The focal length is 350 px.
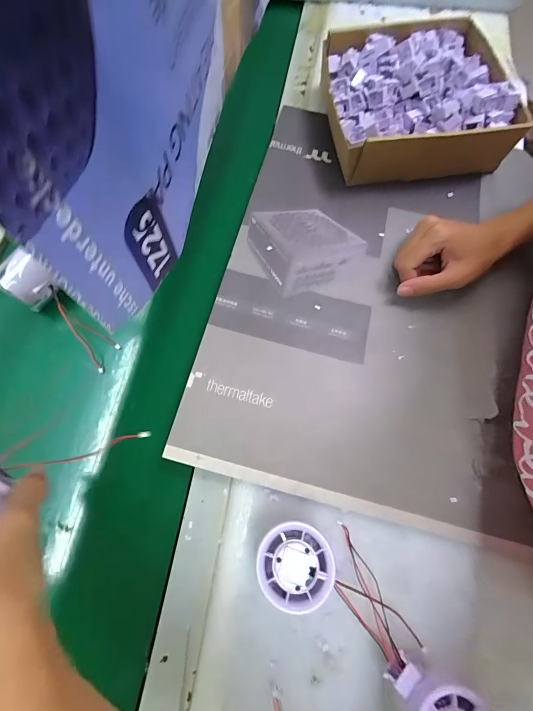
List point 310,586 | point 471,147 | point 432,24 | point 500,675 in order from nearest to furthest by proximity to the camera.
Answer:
1. point 310,586
2. point 500,675
3. point 471,147
4. point 432,24

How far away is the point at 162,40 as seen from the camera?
98mm

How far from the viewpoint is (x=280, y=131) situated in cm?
46.6

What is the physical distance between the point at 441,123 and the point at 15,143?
498 mm

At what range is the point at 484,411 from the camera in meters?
0.350

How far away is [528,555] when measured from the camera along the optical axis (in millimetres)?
314

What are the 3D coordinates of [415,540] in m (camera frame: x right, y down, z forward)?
(0.131, 0.161, 0.322)

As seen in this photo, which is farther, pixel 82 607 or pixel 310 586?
pixel 82 607

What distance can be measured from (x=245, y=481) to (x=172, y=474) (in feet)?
0.243

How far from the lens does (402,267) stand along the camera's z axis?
37.0 centimetres

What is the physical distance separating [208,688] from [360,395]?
0.890 ft

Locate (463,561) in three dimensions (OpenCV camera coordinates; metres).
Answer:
(0.170, 0.176, 0.318)

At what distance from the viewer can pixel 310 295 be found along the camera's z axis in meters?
0.390

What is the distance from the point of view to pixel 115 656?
310mm

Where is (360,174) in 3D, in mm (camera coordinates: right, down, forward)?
(117, -226, 422)

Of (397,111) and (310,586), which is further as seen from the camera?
(397,111)

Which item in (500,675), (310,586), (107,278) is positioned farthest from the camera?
(500,675)

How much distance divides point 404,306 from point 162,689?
411mm

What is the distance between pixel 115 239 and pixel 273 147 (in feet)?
1.411

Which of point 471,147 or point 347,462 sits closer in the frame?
point 347,462

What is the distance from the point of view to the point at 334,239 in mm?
414

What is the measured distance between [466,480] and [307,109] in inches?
19.83

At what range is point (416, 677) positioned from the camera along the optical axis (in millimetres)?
260
